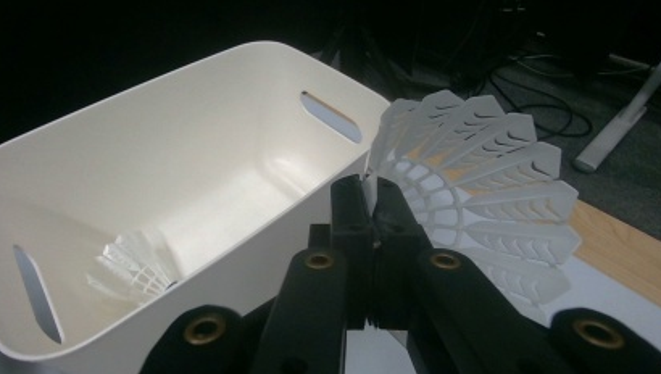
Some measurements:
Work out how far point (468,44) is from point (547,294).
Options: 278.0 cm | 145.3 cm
145.3 cm
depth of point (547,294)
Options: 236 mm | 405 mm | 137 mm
137 mm
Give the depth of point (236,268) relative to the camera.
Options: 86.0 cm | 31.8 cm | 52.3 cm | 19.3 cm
19.3 cm
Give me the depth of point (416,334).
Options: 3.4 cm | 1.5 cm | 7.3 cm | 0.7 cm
7.3 cm
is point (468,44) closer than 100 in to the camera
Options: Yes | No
Yes
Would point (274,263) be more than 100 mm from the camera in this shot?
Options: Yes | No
Yes
